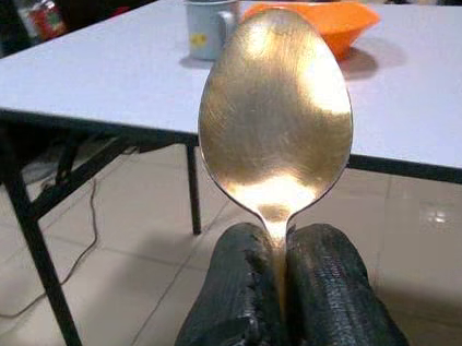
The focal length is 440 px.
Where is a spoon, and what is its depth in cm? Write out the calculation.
Pixel: (274, 118)
Opposite edges: (199, 135), (333, 183)
Size in pixels = √((333 - 199)² + (183 - 135)²) = 142 px
True size ≈ 3.7 cm
Depth = focal length · true size / size in pixels = 440 · 3.7 / 142 = 11.5 cm
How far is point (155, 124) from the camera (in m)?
0.436
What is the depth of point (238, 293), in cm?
6.7
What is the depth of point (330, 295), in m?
0.068
